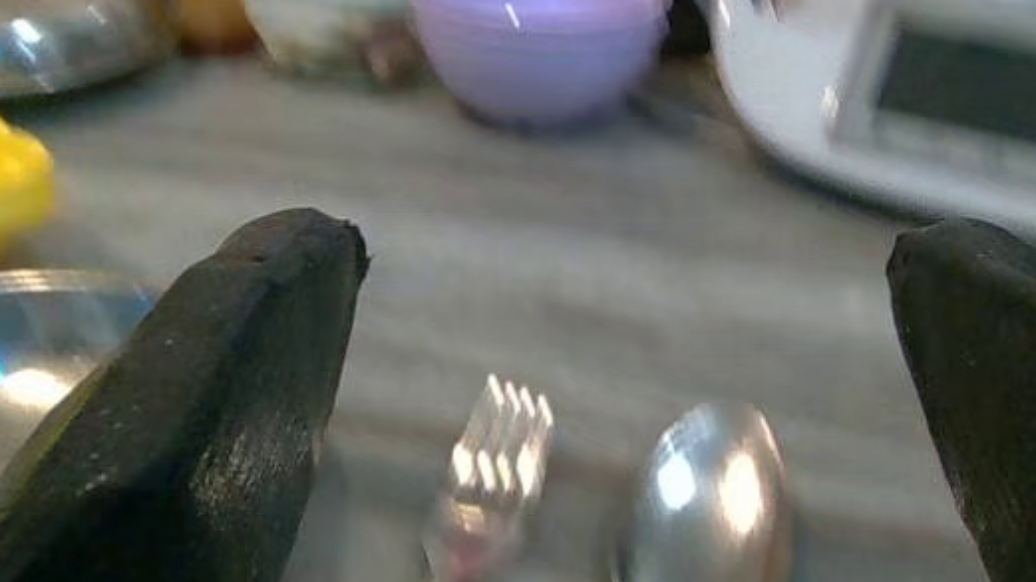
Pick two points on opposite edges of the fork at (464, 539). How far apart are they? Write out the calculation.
Real span ≈ 2.3 cm
Edges: (427, 527), (512, 556)
Apparent span = √((512 - 427)² + (556 - 527)²) = 90 px
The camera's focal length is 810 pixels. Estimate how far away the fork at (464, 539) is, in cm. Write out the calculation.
Distance from the camera = focal length × real span / apparent span = 810 × 2.3 / 90 = 20.7 cm
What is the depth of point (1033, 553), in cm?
7.1
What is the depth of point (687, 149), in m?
0.435
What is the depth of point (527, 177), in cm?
39.4
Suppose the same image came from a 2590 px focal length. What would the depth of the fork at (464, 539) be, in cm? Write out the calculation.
Distance from the camera = focal length × real span / apparent span = 2590 × 2.3 / 90 = 66.2 cm
